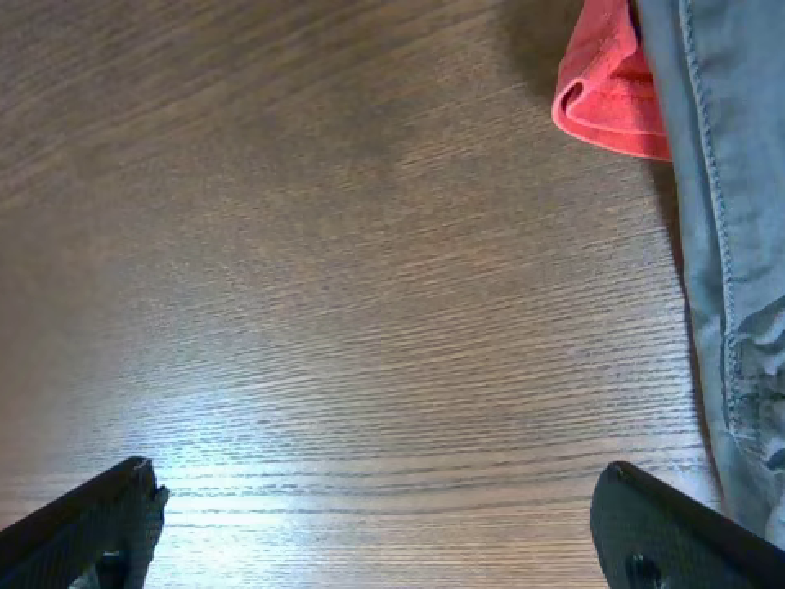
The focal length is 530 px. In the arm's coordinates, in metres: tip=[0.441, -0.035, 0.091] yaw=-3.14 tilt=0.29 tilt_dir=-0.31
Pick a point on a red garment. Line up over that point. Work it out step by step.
Red garment: pixel (604, 108)
Going straight down, the gripper lands at: (456, 303)
Error right in the image ≈ 0.038 m
Error up in the image ≈ 0.064 m
Image right, in the arm's axes = (cos(yaw), sin(yaw)) = (cos(-3.14), sin(-3.14)) = (-1.000, -0.002)
Image up, in the arm's axes = (-sin(yaw), cos(yaw)) = (0.002, -1.000)
Move = error right × image right + error up × image up = 0.038 × (-1.000, -0.002) + 0.064 × (0.002, -1.000) = (-0.038, -0.064) m
Target = tip + move = (0.441, -0.035) + (-0.038, -0.064) = (0.403, -0.099) m
Distance to move = √((-0.038)² + (-0.064)²) = 0.074 m
Already lined up (within 0.02 m)? 0.074 ≥ 0.02, so no
